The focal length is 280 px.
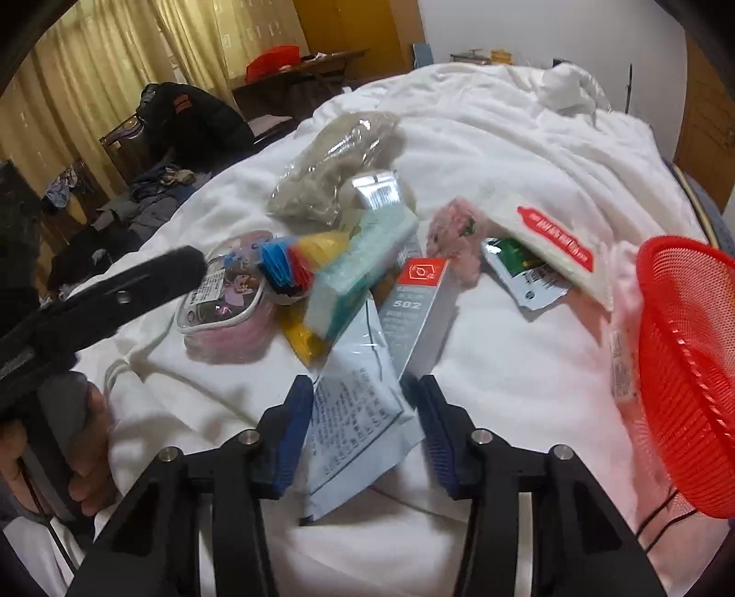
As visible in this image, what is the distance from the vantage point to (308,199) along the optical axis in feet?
0.734

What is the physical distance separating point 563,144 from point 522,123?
0.113 meters

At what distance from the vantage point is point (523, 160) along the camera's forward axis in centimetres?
25.7

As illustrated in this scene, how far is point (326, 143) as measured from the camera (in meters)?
0.258

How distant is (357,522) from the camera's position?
95 millimetres

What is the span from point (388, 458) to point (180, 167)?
1.532 meters

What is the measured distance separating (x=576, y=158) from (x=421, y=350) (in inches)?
15.82

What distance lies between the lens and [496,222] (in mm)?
180

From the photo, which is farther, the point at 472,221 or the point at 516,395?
the point at 472,221

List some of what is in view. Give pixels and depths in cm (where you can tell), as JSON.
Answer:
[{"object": "red mesh basket", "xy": [689, 368]}, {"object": "pale-blue printed sachet", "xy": [354, 413], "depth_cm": 9.8}, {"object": "red-labelled white packet", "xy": [547, 244], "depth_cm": 17.3}, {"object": "white duvet", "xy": [506, 368], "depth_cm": 13.8}]

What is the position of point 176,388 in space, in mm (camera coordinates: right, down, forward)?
(-130, 55, 156)

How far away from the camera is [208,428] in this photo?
0.133m

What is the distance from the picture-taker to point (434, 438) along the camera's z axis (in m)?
0.086

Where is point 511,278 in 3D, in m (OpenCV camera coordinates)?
(0.097, -0.020, 0.170)

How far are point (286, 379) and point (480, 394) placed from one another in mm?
106

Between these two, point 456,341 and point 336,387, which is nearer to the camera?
point 336,387

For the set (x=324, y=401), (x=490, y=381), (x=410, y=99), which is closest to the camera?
(x=324, y=401)

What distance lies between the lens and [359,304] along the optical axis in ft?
0.443
